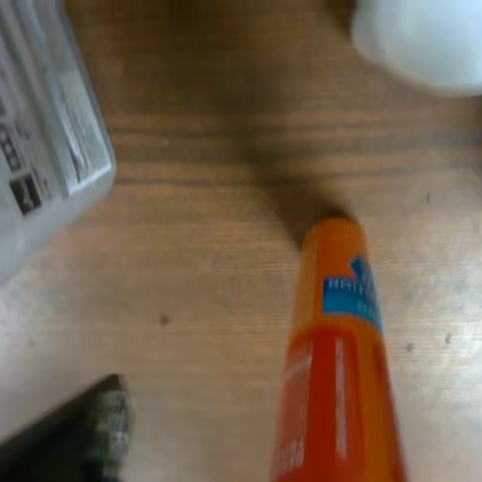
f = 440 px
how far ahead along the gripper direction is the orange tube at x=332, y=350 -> 9mm forward.
